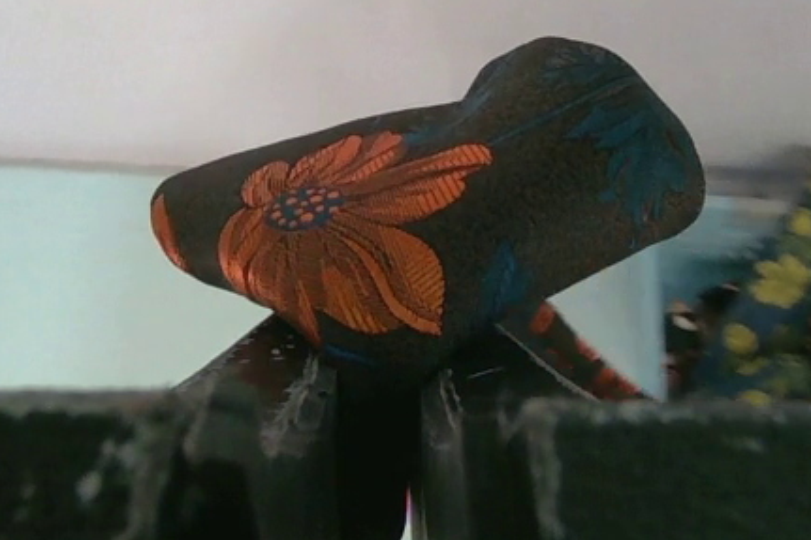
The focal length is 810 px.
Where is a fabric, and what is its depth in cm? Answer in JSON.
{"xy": [399, 224], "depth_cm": 9.5}
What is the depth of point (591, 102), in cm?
10.5
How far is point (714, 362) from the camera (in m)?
0.583
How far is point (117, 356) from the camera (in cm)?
65.7
